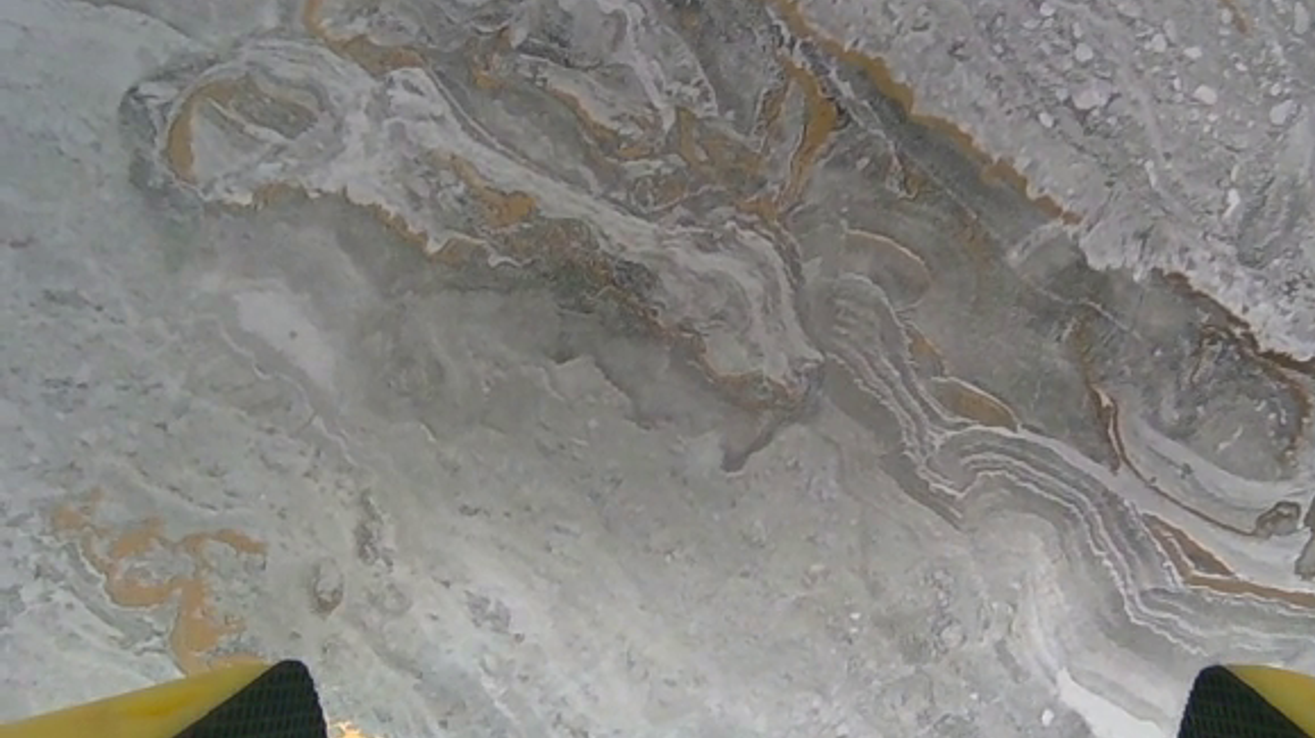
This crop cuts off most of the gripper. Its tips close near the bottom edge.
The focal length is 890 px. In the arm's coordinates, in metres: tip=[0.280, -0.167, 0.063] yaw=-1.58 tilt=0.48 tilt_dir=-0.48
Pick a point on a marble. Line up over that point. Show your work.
Marble: pixel (723, 434)
Spot straight below the gripper: (678, 595)
Error right in the picture ≈ 0.008 m
Error up in the picture ≈ 0.026 m
Picture right, in the arm's axes = (cos(yaw), sin(yaw)) = (cos(-1.58), sin(-1.58)) = (-0.009, -1.000)
Picture up, in the arm's axes = (-sin(yaw), cos(yaw)) = (1.000, -0.009)
Move = error right × picture right + error up × picture up = 0.008 × (-0.009, -1.000) + 0.026 × (1.000, -0.009) = (0.026, -0.008) m
Target = tip + move = (0.280, -0.167) + (0.026, -0.008) = (0.306, -0.175) m
Distance to move = √(0.026² + (-0.008)²) = 0.027 m
Already lined up (within 0.02 m)? 0.027 ≥ 0.02, so no
